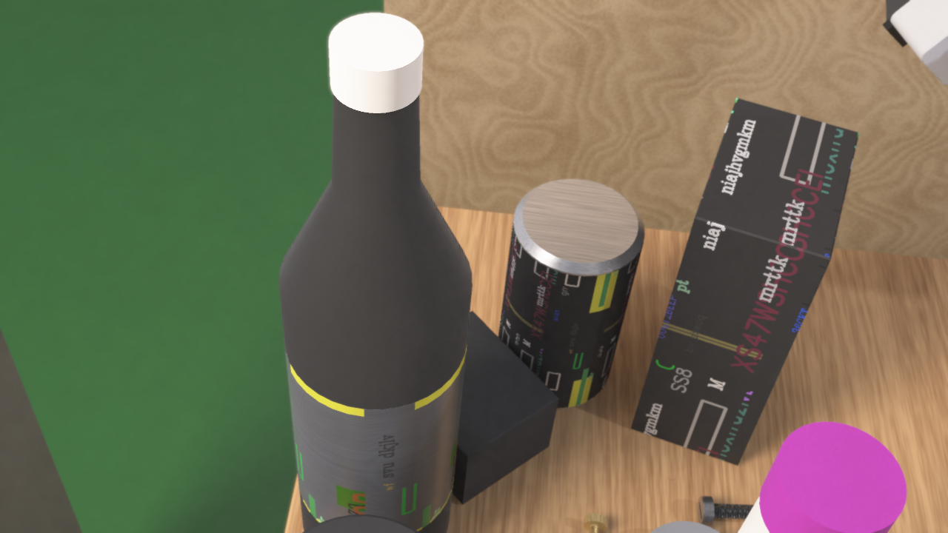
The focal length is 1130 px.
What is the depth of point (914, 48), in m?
0.638
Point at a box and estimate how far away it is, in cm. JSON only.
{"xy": [746, 277], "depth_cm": 51.7}
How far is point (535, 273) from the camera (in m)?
0.558
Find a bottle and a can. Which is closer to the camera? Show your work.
Bottle: pixel (375, 301), depth: about 41.2 cm
Can: pixel (570, 283), depth: about 55.1 cm
Comparison: 41.2 < 55.1
Answer: bottle
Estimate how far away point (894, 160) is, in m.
0.945
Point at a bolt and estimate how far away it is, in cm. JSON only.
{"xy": [720, 510], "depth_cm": 58.7}
